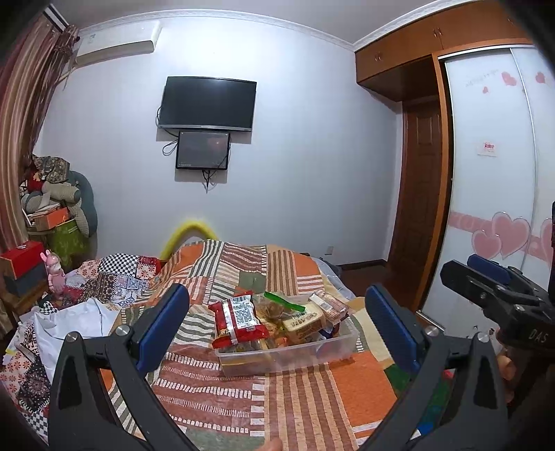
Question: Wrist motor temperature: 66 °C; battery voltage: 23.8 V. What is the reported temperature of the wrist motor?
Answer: The wrist motor temperature is reported as 66 °C.

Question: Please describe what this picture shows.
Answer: The picture shows a bedroom in which a clear plastic container of packaged food rests on a patterned bed cover, with dark gripper jaws in the foreground and screens mounted on the wall behind.

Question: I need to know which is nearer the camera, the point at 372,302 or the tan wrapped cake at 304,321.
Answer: point at 372,302

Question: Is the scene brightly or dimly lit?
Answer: The scene is brightly lit.

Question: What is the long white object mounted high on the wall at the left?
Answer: It is an air conditioner.

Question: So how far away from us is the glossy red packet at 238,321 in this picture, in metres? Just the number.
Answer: 0.31

